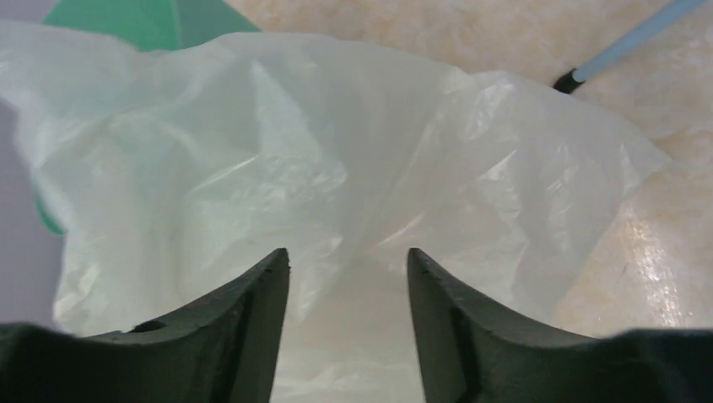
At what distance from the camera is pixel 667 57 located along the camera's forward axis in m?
0.331

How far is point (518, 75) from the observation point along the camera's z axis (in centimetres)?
38.6

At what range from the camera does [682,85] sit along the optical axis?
1.064 ft

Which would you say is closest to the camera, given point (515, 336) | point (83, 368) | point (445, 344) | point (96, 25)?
point (83, 368)

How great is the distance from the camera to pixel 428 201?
1.155 ft

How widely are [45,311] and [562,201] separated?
91.3 cm

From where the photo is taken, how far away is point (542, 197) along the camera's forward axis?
33.7cm

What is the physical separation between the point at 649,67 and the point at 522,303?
25.0 cm

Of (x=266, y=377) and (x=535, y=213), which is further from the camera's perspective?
(x=535, y=213)

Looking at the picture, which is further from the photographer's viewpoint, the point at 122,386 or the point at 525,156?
the point at 525,156

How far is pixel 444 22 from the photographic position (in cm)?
42.8

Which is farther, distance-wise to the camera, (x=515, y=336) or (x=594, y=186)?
(x=594, y=186)

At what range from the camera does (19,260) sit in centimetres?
69.9

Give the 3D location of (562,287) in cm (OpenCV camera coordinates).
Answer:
(20.2, 8.5, 35.4)

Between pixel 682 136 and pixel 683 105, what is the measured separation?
0.027m

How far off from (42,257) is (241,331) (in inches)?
35.02

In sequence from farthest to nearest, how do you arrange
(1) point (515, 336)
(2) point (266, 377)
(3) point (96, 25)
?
(3) point (96, 25) → (2) point (266, 377) → (1) point (515, 336)

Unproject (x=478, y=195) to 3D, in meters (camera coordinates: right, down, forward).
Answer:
(0.115, -0.006, 0.345)

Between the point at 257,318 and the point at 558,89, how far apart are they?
0.375 meters

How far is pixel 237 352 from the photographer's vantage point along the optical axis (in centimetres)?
8.3

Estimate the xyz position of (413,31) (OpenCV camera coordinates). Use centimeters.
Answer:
(6.9, -20.8, 44.5)

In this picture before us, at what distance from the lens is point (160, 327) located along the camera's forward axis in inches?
2.82

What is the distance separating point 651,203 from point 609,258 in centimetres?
6.2
